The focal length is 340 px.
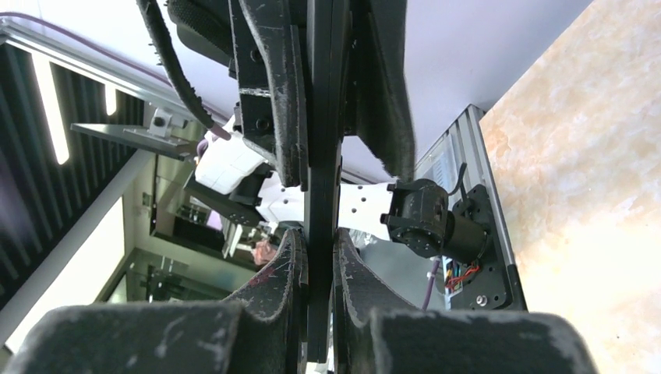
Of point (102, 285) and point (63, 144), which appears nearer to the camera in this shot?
point (63, 144)

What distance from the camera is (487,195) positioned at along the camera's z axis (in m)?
0.503

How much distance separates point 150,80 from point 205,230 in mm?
3745

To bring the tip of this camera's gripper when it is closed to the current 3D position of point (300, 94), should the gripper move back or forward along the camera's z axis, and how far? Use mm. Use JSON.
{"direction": "back", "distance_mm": 49}

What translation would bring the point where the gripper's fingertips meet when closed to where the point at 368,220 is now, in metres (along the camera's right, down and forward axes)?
(0.053, 0.021, 0.292)

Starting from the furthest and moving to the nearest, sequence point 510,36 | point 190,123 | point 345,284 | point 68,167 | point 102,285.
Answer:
point 102,285 → point 68,167 → point 190,123 → point 510,36 → point 345,284

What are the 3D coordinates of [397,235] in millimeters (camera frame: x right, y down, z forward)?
(86, 60, 434)

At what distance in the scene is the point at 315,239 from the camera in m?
0.117

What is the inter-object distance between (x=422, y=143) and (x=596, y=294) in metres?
0.487

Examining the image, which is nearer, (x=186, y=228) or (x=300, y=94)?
(x=300, y=94)

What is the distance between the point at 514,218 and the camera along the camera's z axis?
17.41 inches

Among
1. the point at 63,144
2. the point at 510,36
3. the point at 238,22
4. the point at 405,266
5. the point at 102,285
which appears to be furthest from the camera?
the point at 102,285

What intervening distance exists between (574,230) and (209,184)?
17.09 inches

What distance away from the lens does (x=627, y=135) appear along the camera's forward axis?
33.8 centimetres

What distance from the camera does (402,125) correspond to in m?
0.098

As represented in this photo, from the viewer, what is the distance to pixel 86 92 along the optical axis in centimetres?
296.8

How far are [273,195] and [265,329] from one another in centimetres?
44.0

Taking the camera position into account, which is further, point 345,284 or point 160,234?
point 160,234

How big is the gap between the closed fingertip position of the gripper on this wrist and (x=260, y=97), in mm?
69

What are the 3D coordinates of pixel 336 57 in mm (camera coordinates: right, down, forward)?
(2, -37, 94)

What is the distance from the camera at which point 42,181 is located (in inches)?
111.13

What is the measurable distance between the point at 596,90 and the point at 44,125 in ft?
11.193

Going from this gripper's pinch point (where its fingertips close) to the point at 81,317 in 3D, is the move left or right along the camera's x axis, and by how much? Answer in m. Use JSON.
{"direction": "left", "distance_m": 0.021}

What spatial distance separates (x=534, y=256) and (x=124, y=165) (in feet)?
15.031

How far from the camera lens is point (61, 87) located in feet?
8.698

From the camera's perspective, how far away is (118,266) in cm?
403.2

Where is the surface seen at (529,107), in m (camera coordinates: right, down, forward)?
(0.294, -0.121, 0.494)
